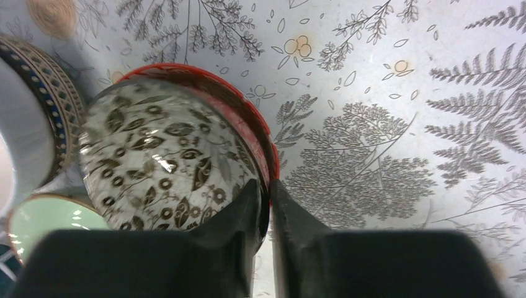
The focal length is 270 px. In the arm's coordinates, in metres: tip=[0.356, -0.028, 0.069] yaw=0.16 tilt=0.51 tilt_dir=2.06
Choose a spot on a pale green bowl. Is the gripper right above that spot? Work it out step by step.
Pale green bowl: pixel (48, 213)
Spot straight below the gripper: (279, 143)
Gap right in the picture ≈ -0.182 m
Gap up in the picture ≈ -0.052 m
Picture right, in the arm's axes = (cos(yaw), sin(yaw)) = (cos(0.16), sin(0.16)) = (0.987, 0.159)
Picture up, in the arm's axes = (-sin(yaw), cos(yaw)) = (-0.159, 0.987)
Move = gap right * picture right + gap up * picture up = -0.182 * (0.987, 0.159) + (-0.052) * (-0.159, 0.987) = (-0.171, -0.080) m
Target = tip + move = (0.356, -0.028) + (-0.171, -0.080) = (0.185, -0.108) m
Length of the move = sqrt((-0.171)^2 + (-0.080)^2) = 0.189 m
Lined up (within 0.02 m)? 0.189 >= 0.02, so no
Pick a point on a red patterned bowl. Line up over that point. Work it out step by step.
Red patterned bowl: pixel (227, 99)
Spot straight below the gripper: (279, 143)
Gap right in the picture ≈ -0.022 m
Gap up in the picture ≈ 0.045 m
Picture right, in the arm's axes = (cos(yaw), sin(yaw)) = (cos(0.16), sin(0.16)) = (0.987, 0.159)
Picture up, in the arm's axes = (-sin(yaw), cos(yaw)) = (-0.159, 0.987)
Move = gap right * picture right + gap up * picture up = -0.022 * (0.987, 0.159) + 0.045 * (-0.159, 0.987) = (-0.029, 0.041) m
Target = tip + move = (0.356, -0.028) + (-0.029, 0.041) = (0.327, 0.013) m
Length of the move = sqrt((-0.029)^2 + 0.041^2) = 0.050 m
Lined up before the move (within 0.02 m)? 0.050 >= 0.02, so no
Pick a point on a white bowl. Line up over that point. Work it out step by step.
White bowl: pixel (26, 135)
Spot straight below the gripper: (279, 143)
Gap right in the picture ≈ -0.131 m
Gap up in the picture ≈ 0.028 m
Picture right, in the arm's axes = (cos(yaw), sin(yaw)) = (cos(0.16), sin(0.16)) = (0.987, 0.159)
Picture up, in the arm's axes = (-sin(yaw), cos(yaw)) = (-0.159, 0.987)
Move = gap right * picture right + gap up * picture up = -0.131 * (0.987, 0.159) + 0.028 * (-0.159, 0.987) = (-0.134, 0.007) m
Target = tip + move = (0.356, -0.028) + (-0.134, 0.007) = (0.222, -0.021) m
Length of the move = sqrt((-0.134)^2 + 0.007^2) = 0.134 m
Lined up before the move (within 0.02 m)? 0.134 >= 0.02, so no
